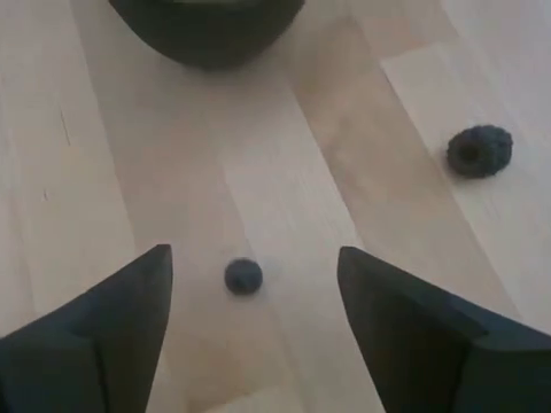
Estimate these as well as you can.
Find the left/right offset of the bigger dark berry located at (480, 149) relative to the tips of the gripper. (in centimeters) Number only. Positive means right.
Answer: 9.9
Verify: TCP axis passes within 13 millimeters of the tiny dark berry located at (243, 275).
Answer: No
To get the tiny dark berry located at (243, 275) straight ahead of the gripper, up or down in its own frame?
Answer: down
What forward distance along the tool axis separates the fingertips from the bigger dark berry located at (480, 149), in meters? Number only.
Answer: 0.061
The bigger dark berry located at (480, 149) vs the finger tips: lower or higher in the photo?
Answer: Higher
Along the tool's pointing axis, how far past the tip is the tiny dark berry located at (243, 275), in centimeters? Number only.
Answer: 3.8
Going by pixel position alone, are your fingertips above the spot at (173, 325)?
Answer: Yes
